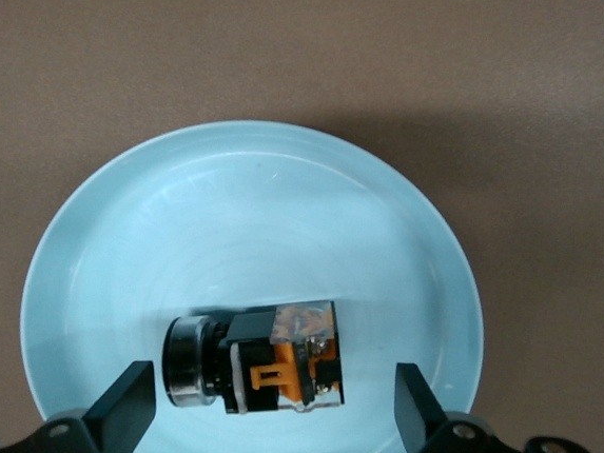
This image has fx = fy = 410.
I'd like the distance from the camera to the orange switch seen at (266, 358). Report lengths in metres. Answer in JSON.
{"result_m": 0.146}
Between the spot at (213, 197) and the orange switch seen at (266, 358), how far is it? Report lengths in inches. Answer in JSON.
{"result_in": 2.6}
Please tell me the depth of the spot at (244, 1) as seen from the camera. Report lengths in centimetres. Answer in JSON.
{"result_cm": 15.5}
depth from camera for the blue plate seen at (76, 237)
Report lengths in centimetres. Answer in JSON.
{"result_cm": 15.9}
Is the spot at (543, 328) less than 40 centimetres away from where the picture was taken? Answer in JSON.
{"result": true}
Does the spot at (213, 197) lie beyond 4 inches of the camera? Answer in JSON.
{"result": true}
